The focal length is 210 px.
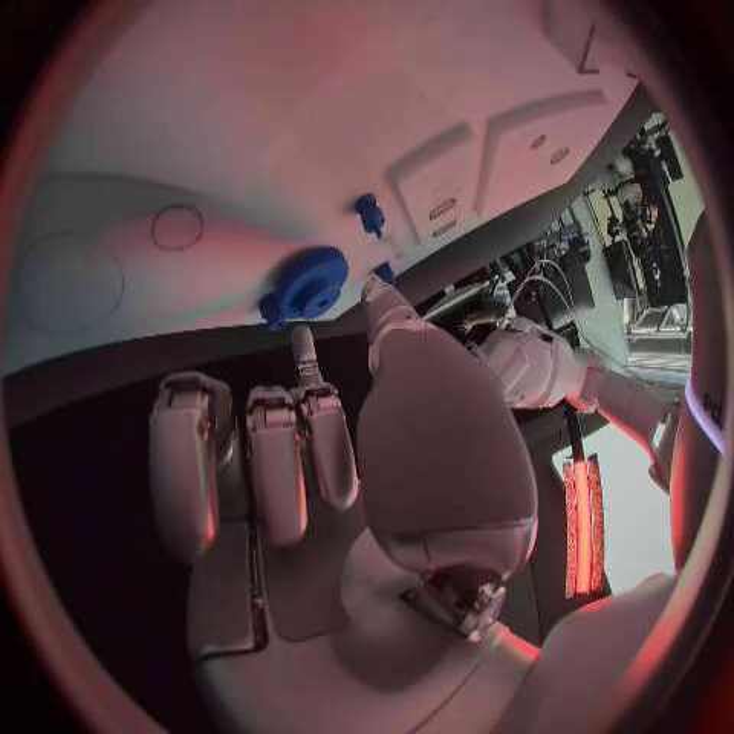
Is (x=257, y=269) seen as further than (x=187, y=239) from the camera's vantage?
Yes

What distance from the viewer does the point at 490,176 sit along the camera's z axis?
11.1cm

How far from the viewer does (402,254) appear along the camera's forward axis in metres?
0.21

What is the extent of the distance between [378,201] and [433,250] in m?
0.15

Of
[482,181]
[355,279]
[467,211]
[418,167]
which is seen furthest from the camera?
[355,279]

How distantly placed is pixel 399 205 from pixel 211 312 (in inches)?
6.06

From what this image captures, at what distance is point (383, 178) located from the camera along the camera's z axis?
98 millimetres

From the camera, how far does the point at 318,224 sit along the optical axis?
0.11 meters

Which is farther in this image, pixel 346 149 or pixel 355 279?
pixel 355 279

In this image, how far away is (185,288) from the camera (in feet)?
0.30

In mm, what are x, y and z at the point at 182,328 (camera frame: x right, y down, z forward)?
(-137, -24, 122)

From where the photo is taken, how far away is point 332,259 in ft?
0.46

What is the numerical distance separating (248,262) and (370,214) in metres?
0.08

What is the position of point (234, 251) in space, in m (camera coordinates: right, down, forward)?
(-0.070, -0.051, 0.095)

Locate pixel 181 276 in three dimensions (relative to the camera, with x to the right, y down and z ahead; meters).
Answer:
(-0.098, -0.040, 0.083)

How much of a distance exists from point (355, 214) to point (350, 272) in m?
0.08

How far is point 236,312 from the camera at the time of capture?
154 millimetres

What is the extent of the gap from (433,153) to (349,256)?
9.9cm

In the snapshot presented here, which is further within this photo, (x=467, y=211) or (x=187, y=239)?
(x=467, y=211)

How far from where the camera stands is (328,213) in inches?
4.27

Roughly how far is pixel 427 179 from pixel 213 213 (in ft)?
0.38

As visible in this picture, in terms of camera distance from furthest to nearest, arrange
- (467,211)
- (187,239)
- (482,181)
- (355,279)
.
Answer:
(355,279) > (467,211) > (482,181) > (187,239)

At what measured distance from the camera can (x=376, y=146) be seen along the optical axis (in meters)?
0.08
